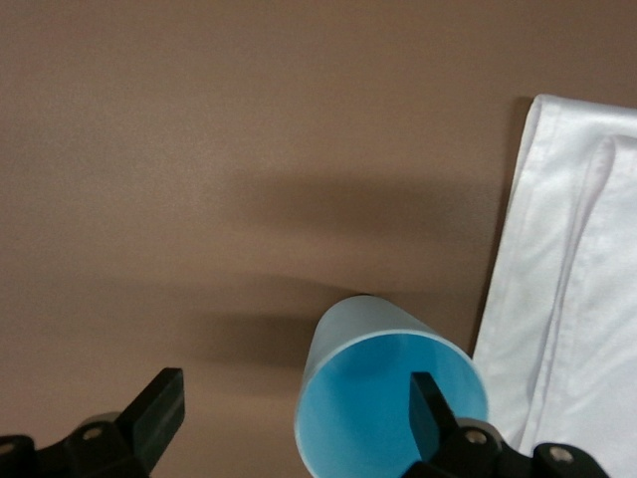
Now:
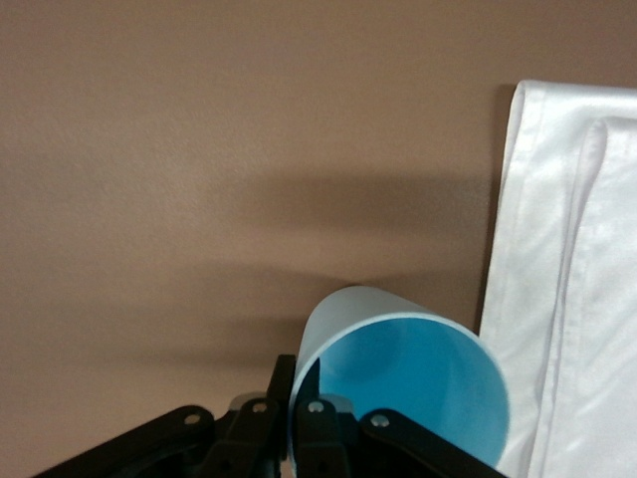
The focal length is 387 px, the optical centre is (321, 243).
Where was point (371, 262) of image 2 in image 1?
[383, 255]
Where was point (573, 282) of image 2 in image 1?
[571, 288]
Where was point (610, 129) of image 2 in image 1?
[618, 147]
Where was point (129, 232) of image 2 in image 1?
[157, 210]
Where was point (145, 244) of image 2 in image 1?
[171, 222]
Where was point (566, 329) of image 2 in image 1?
[561, 332]
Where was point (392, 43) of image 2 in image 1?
[420, 49]
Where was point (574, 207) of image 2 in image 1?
[578, 218]
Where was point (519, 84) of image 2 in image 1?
[536, 97]
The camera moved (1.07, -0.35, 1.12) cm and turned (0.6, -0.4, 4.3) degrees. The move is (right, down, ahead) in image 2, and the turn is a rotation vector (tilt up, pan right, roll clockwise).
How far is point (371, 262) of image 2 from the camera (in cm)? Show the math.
In image 1: (383, 255)
Lens distortion: small
Corrected for the turn = (383, 255) rotated by (-0.6, 0.4, -4.3) degrees = (387, 254)
Shift in x = 387 - 371 = 16 px
Pixels from centre = 387 - 321 = 66 px
Depth = (focal length * move right - pixels from centre * move ahead) / shift = (387 * 1.07 - 66 * 1.12) / 16 = (414.09 - 73.92) / 16 = 340.17 / 16 = 21.3 cm
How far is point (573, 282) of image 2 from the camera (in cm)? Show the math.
In image 1: (571, 288)
Lens distortion: small
Corrected for the turn = (571, 288) rotated by (-0.6, 0.4, -4.3) degrees = (578, 273)
Shift in y = 273 - 282 = -9 px, too small to triangulate
Depth: about 21.6 cm
